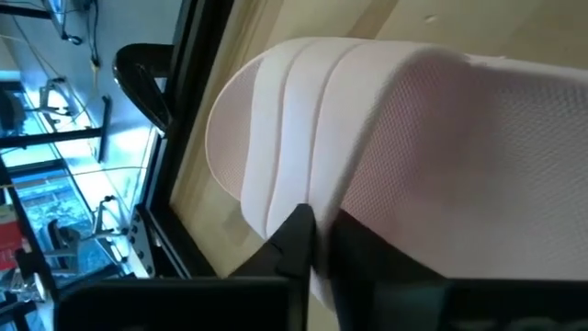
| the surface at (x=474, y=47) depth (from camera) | 11 centimeters |
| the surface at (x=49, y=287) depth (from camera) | 150 centimeters |
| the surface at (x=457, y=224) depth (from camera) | 13 centimeters |
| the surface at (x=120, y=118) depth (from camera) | 217 centimeters |
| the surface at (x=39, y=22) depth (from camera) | 285 centimeters |
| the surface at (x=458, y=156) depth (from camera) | 12 centimeters |
